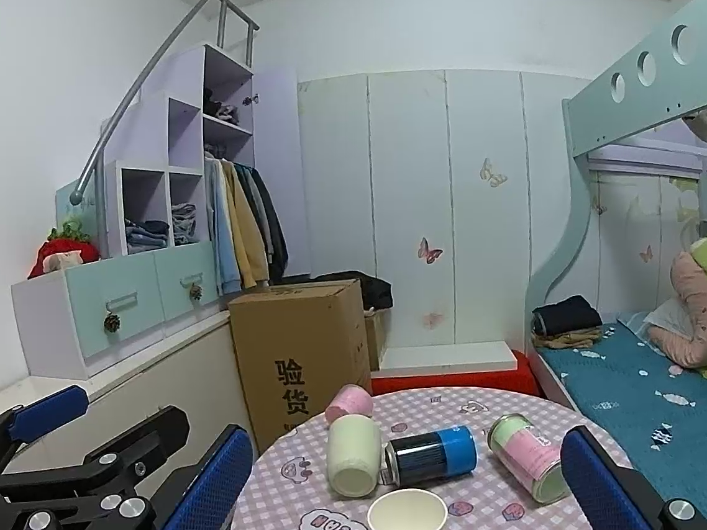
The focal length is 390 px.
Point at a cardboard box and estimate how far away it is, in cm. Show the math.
Position in the image: (374, 316)
Edges: (376, 309), (376, 370)
Apparent size = 370 - 309 = 61 px
Physical size ≈ 28.6 cm
Depth = focal length × physical size / apparent size = 390 × 28.6 / 61 = 182.9 cm
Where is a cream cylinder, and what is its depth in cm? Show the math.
Position in the image: (353, 445)
Edges: (327, 455), (381, 455)
Apparent size = 381 - 327 = 54 px
Physical size ≈ 7.0 cm
Depth = focal length × physical size / apparent size = 390 × 7.0 / 54 = 50.6 cm
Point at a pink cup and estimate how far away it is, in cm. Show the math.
Position in the image: (350, 400)
Edges: (328, 406), (372, 398)
Apparent size = √((372 - 328)² + (406 - 398)²) = 45 px
Physical size ≈ 7.8 cm
Depth = focal length × physical size / apparent size = 390 × 7.8 / 45 = 67.6 cm
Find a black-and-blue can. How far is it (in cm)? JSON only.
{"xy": [443, 453], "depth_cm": 47.2}
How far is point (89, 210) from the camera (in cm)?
85.3
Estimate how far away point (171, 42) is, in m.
0.967
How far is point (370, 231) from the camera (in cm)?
190.2
